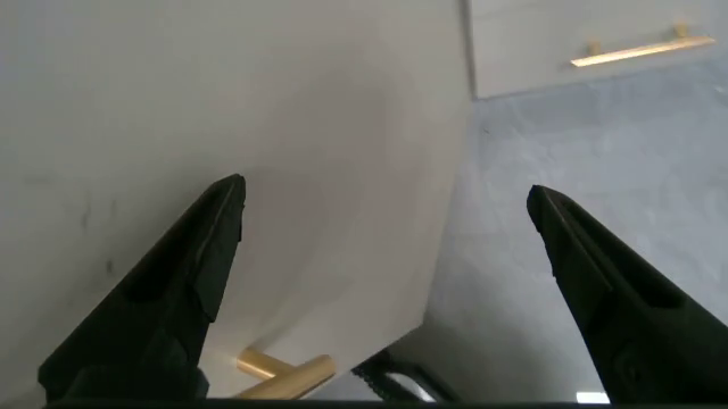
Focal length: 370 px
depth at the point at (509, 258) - 67 cm
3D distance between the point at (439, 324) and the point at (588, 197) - 35 cm
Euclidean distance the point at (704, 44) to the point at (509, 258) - 43 cm
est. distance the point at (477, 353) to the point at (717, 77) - 62 cm
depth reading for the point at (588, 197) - 65 cm
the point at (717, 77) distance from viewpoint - 62 cm
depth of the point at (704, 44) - 54 cm
